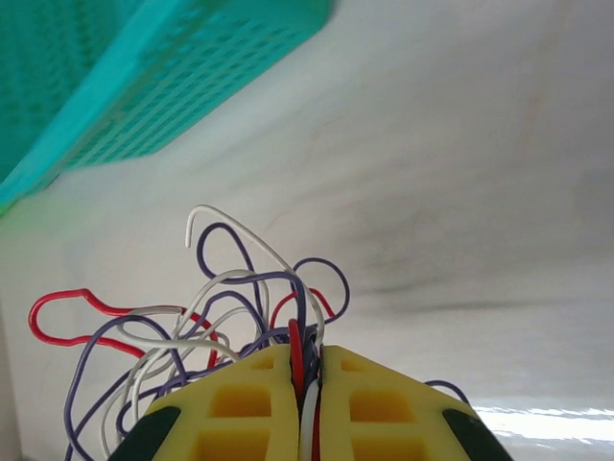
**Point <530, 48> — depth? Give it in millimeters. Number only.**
144

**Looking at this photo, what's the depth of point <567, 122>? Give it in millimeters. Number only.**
138

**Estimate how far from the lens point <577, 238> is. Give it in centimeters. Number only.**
13.9

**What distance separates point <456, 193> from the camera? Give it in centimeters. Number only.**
16.5

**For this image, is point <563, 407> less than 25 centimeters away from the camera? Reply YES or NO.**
YES.

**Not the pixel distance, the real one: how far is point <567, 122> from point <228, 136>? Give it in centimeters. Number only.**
18.9

